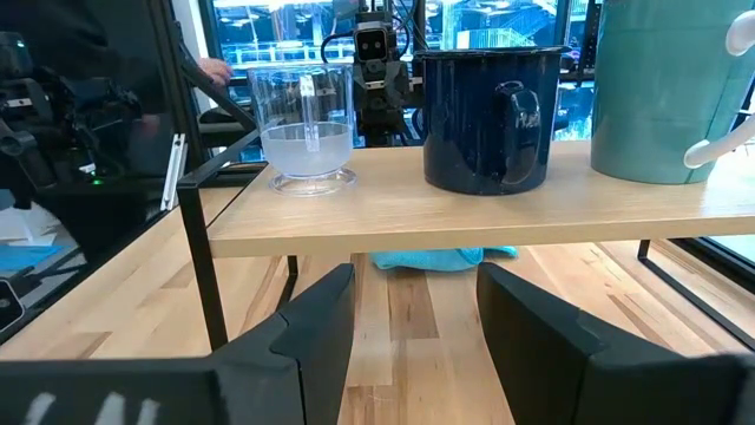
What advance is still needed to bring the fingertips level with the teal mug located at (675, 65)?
0.150 metres
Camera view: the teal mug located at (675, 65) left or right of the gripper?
right
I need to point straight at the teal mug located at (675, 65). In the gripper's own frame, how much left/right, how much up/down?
0.165 metres to the right and 0.059 metres up
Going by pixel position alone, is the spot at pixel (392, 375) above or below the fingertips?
below
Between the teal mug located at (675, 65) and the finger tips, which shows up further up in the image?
the teal mug located at (675, 65)
